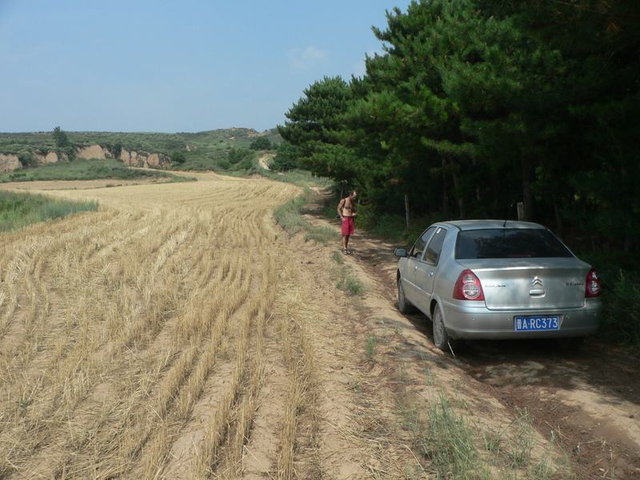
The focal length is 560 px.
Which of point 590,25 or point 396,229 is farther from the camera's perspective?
point 396,229

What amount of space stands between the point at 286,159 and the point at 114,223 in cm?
5929

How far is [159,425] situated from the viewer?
14.6ft

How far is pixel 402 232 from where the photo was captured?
18.3 m

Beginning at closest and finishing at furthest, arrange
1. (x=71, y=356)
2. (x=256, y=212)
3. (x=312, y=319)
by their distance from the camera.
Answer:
1. (x=71, y=356)
2. (x=312, y=319)
3. (x=256, y=212)

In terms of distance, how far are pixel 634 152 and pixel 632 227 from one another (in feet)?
3.76

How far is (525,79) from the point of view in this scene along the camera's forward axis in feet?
28.8

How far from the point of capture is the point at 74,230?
17.6 m

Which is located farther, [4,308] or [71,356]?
[4,308]

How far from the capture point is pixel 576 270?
6004 millimetres

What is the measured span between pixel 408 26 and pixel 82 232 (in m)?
11.7

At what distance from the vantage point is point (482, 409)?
4.86 m

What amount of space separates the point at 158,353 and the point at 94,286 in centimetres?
420

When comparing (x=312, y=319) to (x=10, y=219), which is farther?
(x=10, y=219)

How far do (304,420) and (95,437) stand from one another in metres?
1.63

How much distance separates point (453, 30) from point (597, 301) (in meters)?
8.85

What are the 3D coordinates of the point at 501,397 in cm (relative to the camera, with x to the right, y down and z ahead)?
(172, 149, 534)

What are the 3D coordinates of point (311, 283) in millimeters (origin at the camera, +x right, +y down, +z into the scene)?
(-166, 861, 11102)

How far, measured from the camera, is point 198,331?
726 cm

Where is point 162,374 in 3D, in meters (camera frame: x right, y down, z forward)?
(-1.59, 1.35, 5.65)

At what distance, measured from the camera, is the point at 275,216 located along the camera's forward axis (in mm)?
26297

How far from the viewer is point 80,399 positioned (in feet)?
16.5

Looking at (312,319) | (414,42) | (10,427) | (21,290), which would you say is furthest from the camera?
(414,42)
